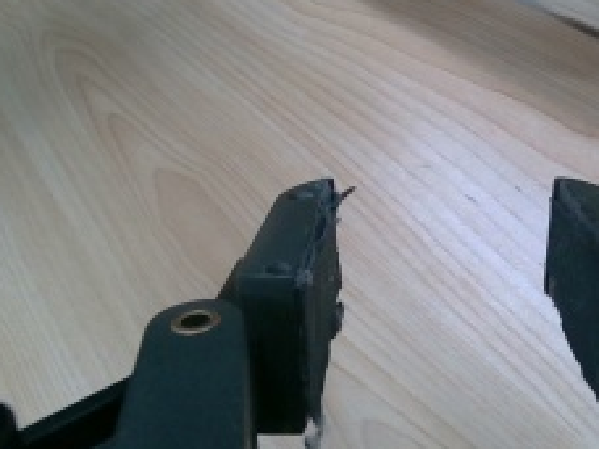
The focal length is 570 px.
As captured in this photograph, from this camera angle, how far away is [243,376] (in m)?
0.064

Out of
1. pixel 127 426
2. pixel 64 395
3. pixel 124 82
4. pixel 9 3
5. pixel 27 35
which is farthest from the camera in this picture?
pixel 9 3

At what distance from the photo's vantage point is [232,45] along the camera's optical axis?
1.011 ft

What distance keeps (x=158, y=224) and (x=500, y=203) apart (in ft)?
0.492

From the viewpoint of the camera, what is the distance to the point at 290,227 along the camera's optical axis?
8.8 centimetres

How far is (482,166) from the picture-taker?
0.688 feet

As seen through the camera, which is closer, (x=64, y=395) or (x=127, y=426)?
(x=127, y=426)

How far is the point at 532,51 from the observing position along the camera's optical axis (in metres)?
0.224

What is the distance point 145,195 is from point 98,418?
216mm

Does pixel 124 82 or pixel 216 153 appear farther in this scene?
pixel 124 82

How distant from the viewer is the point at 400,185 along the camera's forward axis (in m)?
0.222

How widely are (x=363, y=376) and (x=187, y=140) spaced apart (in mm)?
150

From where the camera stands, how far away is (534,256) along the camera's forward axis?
0.607 ft

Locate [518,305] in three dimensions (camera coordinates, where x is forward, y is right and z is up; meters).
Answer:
(0.180, 0.072, -0.027)

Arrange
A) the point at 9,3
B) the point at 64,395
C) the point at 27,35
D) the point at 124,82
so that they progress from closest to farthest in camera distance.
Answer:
1. the point at 64,395
2. the point at 124,82
3. the point at 27,35
4. the point at 9,3

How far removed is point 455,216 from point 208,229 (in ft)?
0.349

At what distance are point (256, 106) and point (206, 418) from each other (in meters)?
0.232

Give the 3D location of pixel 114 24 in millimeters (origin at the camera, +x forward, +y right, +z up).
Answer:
(365, -111, 122)

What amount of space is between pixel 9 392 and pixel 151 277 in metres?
0.072

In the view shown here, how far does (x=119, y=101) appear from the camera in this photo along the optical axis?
0.324 metres

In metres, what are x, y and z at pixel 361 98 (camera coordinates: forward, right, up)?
(0.252, 0.028, 0.056)

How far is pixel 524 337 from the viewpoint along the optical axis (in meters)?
0.175

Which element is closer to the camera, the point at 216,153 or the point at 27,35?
the point at 216,153
